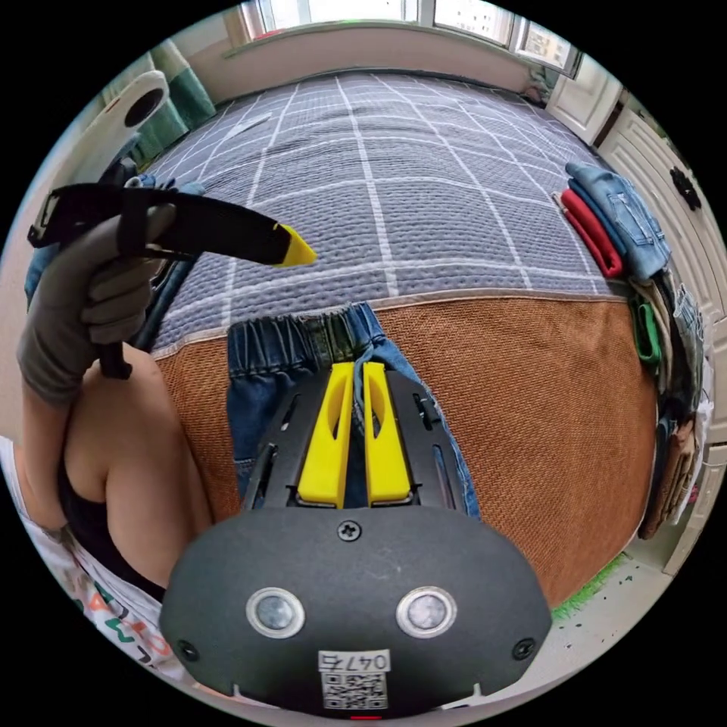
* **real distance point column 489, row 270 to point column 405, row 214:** 5.5 inches
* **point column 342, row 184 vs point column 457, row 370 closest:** point column 457, row 370
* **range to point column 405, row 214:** 9.9 inches
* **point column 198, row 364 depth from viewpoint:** 8.3 inches
